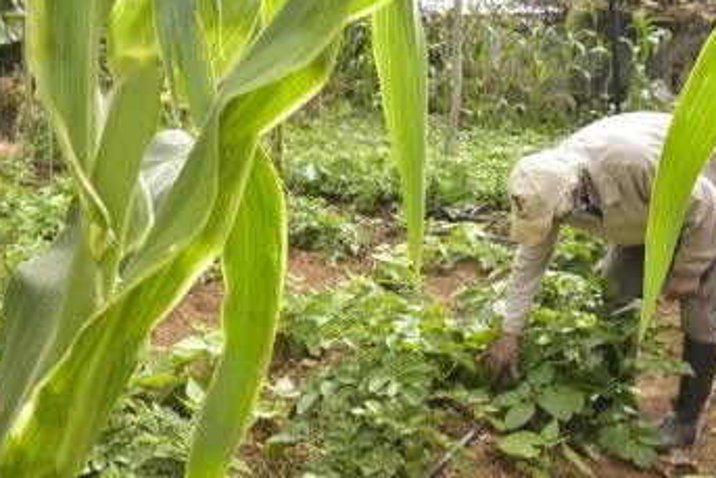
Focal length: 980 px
Edge to edge, how wide is the rubber boot at <689, 395>? (Unit: cm) Answer in JSON.
Answer: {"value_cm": 10}
how long is the rubber boot at <689, 395> actually, not in the image
(Unit: cm) Answer in JSON.
Answer: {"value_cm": 40}
I'd like the distance from the camera to the rubber boot at <689, 395>. (Unit: cm) Answer in JSON.
Answer: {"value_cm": 348}
